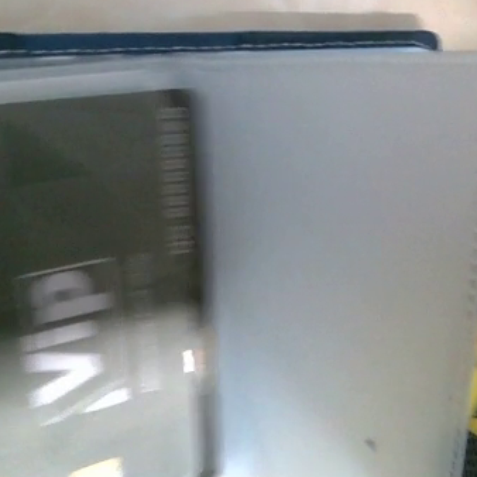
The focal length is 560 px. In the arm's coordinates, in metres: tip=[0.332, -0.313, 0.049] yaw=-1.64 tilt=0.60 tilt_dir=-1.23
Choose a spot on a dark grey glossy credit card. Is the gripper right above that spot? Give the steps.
Dark grey glossy credit card: pixel (58, 319)
Where the gripper would land: (140, 381)
Error right in the image: about -0.016 m
Error up in the image: about 0.017 m
Image right, in the arm's axes = (cos(yaw), sin(yaw)) = (cos(-1.64), sin(-1.64)) = (-0.069, -0.998)
Image up, in the arm's axes = (-sin(yaw), cos(yaw)) = (0.998, -0.069)
Move = error right * image right + error up * image up = -0.016 * (-0.069, -0.998) + 0.017 * (0.998, -0.069) = (0.018, 0.015) m
Goal = tip + move = (0.332, -0.313) + (0.018, 0.015) = (0.350, -0.298) m
Length of the move = sqrt(0.018^2 + 0.015^2) = 0.023 m
Lined up (within 0.02 m)? 0.023 >= 0.02, so no
